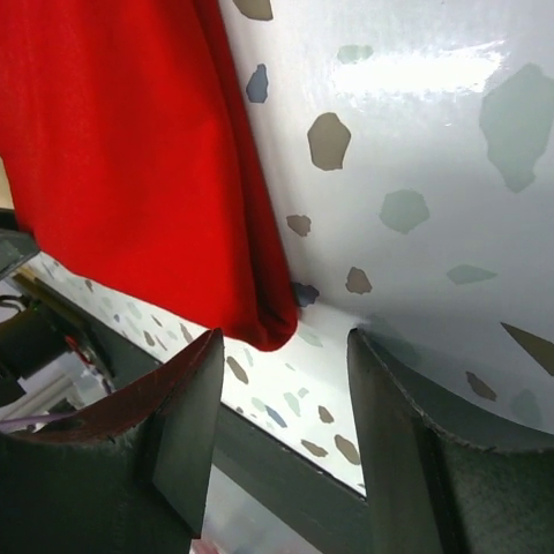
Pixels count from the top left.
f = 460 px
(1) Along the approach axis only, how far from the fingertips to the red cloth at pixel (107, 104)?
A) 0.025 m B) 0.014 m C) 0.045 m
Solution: C) 0.045 m
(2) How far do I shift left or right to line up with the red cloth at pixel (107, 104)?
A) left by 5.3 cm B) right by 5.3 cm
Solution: A) left by 5.3 cm
